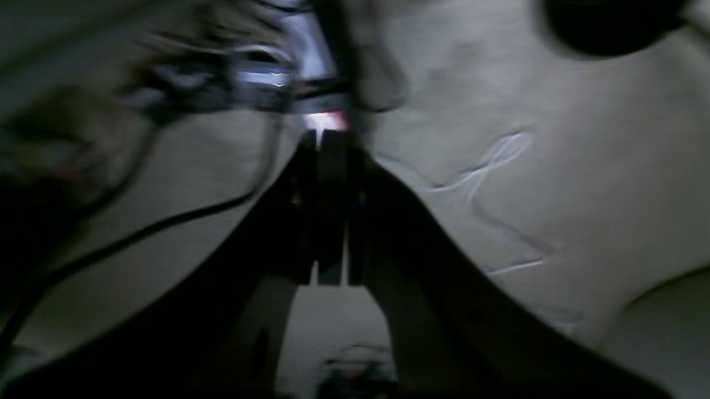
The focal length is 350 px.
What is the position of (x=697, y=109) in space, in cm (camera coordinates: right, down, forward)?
(57.9, -15.3, 61.3)

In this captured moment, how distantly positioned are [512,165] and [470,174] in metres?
0.08

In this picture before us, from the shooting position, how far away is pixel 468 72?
609 mm

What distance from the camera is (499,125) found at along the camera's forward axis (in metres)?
0.68

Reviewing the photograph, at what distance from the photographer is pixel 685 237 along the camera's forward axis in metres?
0.81

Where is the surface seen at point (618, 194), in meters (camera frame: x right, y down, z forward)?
(0.543, -0.012, 0.754)

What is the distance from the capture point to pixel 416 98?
65.3cm

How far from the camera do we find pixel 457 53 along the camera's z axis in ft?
1.93

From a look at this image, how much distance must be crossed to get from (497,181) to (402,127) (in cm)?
24.3

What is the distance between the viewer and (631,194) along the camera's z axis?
75.2 centimetres

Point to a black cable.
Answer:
(149, 233)

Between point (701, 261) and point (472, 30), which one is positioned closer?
point (472, 30)

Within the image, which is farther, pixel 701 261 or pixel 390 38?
pixel 701 261

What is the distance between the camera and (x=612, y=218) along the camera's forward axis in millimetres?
802

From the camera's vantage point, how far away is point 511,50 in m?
0.58

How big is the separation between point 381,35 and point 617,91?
0.41m

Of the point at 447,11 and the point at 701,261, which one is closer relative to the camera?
the point at 447,11

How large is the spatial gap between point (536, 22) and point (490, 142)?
22.4cm
